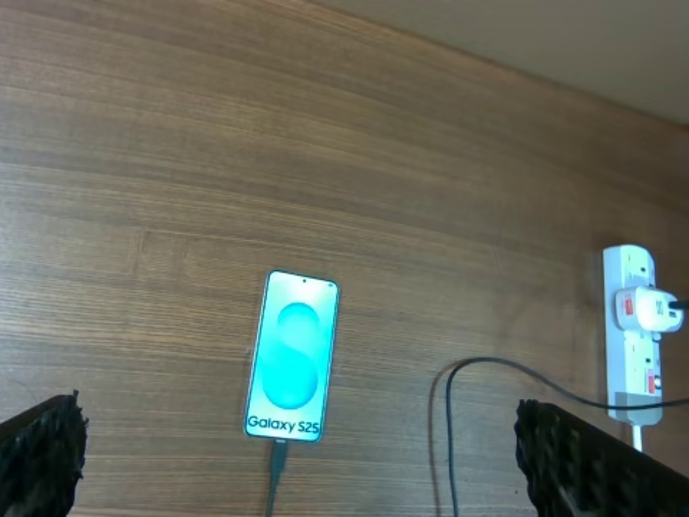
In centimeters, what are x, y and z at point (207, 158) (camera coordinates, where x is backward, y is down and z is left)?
(-43.1, -9.4, 13.0)

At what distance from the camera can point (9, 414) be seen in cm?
33.2

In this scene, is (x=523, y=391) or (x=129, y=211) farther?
(x=523, y=391)

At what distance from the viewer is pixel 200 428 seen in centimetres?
38.3

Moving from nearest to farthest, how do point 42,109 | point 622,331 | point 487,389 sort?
point 42,109 → point 487,389 → point 622,331

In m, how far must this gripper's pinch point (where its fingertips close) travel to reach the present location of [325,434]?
0.352

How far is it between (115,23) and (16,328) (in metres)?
0.291

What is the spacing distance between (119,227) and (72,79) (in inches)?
5.61

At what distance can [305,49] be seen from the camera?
1.626 feet

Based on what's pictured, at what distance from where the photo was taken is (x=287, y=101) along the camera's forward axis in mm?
476

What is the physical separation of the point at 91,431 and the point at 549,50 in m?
0.639

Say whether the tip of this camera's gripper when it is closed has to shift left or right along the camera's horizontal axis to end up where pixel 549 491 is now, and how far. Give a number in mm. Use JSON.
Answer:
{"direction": "right", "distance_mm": 47}

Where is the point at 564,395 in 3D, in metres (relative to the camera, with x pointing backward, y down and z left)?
(-0.537, 0.154, -0.246)

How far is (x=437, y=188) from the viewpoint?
52.6 cm

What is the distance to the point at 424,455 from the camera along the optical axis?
0.457 metres

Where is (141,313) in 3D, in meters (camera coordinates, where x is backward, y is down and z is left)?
(-0.383, 0.047, 0.173)

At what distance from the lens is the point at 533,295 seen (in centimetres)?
54.8

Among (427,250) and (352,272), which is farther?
(427,250)

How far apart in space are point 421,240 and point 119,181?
30.4 centimetres

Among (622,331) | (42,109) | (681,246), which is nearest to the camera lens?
(42,109)

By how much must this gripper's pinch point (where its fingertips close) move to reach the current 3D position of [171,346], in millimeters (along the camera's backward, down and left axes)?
(-292, 41, 140)

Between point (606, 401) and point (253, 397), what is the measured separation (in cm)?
41.7

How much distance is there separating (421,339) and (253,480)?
0.686ft

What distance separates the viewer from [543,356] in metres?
0.536

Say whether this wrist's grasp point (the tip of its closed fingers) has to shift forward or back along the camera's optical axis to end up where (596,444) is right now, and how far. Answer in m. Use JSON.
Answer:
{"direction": "back", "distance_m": 0.018}

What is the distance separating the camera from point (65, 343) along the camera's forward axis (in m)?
0.356
